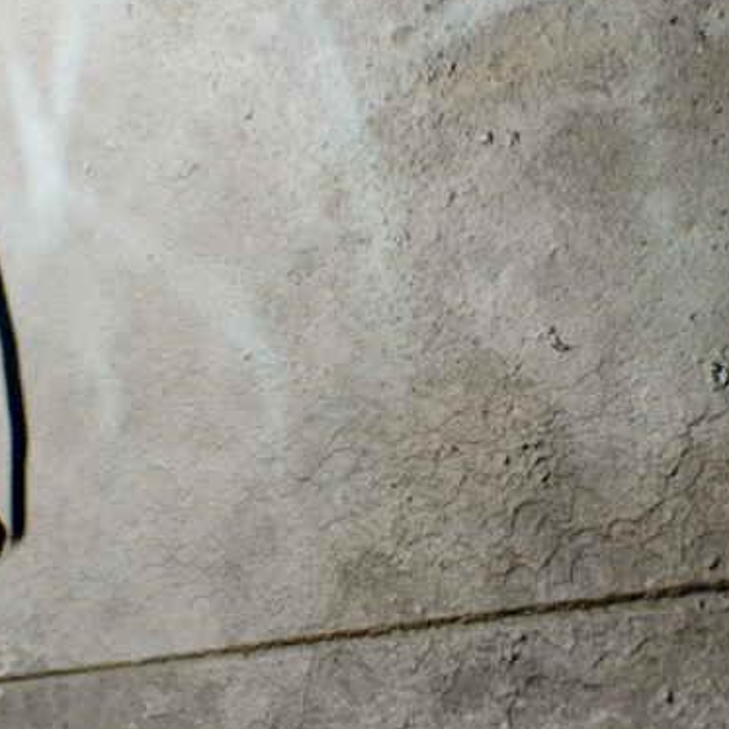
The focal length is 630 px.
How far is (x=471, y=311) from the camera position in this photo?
101cm

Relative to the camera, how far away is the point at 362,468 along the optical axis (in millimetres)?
1043

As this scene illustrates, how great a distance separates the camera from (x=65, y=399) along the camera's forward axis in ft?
4.72

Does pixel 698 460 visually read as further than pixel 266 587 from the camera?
No

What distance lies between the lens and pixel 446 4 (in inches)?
42.4

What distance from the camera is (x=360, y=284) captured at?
3.68ft

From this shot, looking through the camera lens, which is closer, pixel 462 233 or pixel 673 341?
pixel 673 341

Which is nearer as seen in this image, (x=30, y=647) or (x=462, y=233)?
(x=462, y=233)

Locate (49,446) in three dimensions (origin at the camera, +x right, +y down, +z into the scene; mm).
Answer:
(-687, 184, 1437)

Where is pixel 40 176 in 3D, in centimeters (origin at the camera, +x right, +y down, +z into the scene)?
(-73, -42, 150)

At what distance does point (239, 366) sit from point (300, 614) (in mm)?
472

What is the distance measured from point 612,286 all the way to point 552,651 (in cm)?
52

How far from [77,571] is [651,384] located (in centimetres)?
114

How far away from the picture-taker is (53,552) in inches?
53.2

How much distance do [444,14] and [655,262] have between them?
57 cm

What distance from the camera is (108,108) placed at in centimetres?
140

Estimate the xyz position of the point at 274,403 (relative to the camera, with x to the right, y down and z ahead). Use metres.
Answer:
(-0.16, 0.07, 1.16)

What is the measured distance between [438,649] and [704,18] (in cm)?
100

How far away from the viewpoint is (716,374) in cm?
81

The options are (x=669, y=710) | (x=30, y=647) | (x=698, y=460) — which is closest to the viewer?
(x=669, y=710)

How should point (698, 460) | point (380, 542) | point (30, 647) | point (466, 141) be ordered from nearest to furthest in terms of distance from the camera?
1. point (698, 460)
2. point (380, 542)
3. point (466, 141)
4. point (30, 647)

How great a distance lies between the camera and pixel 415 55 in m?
1.10

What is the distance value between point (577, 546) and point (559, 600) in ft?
0.25
